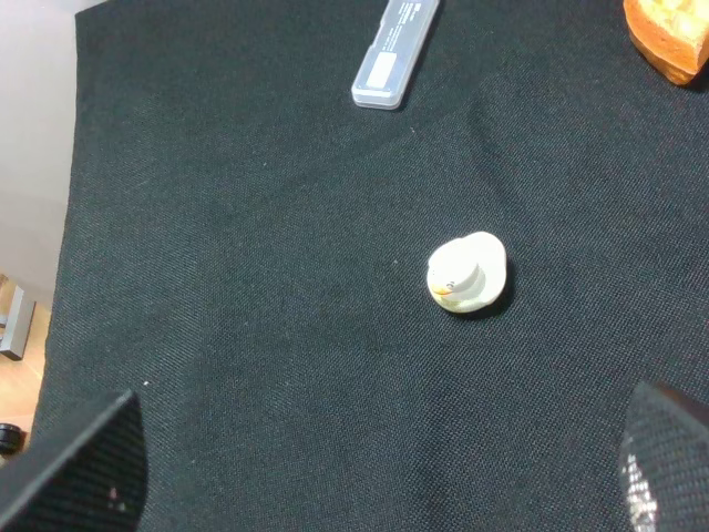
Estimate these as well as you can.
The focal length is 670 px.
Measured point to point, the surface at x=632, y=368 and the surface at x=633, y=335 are 20 millimeters apart.
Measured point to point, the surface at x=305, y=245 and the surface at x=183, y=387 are 117 millimeters apart.
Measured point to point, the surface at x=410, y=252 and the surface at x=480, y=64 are 168 millimeters apart.
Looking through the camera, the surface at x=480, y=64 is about 499 millimeters away.
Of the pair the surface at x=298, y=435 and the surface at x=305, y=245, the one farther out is the surface at x=305, y=245.
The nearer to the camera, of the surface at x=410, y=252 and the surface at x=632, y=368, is the surface at x=632, y=368.
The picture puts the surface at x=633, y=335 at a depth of 370 millimeters.
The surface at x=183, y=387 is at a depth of 402 millimeters.
